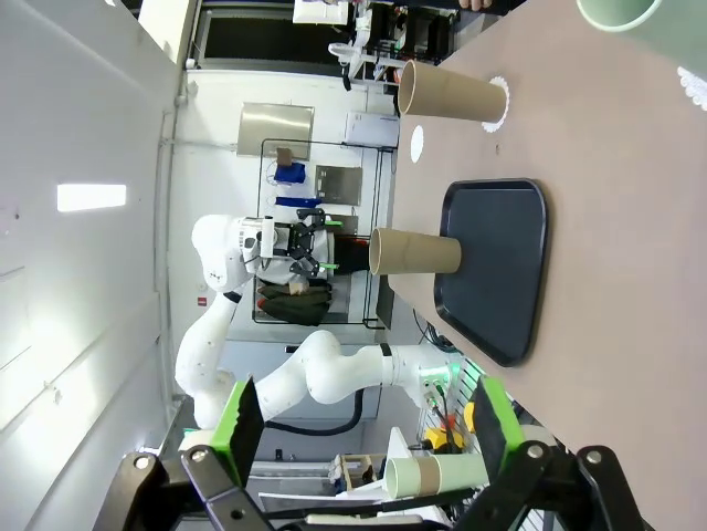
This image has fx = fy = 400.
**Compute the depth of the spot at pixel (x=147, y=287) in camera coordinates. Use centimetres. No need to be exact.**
365 centimetres

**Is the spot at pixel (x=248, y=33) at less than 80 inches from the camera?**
no

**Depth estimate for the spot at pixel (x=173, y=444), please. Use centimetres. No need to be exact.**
387 centimetres

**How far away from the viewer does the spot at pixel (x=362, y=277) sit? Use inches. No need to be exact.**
176 inches

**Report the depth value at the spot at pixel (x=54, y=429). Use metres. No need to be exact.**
1.84 metres

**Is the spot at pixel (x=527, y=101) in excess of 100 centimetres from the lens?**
no

